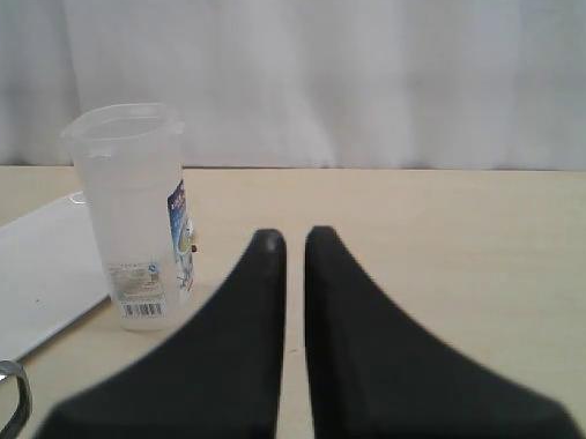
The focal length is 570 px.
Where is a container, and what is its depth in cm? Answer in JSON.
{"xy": [124, 144], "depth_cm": 38.0}
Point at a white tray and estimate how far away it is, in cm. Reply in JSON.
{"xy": [6, 291], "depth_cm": 51.5}
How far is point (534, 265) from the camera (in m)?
0.50
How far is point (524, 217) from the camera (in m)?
0.57
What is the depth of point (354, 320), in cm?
7.9
